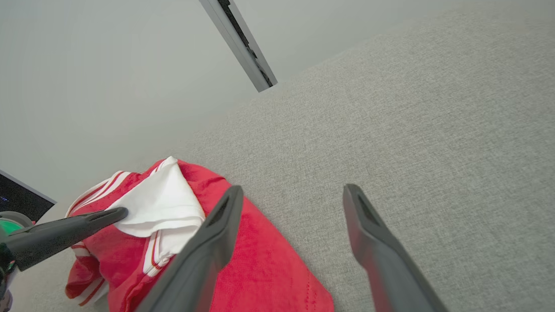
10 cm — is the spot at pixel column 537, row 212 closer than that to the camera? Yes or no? no
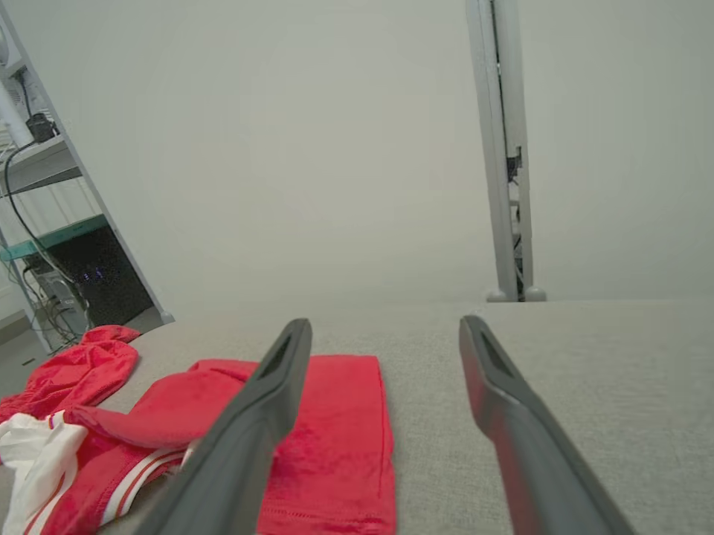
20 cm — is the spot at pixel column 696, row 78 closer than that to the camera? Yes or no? no
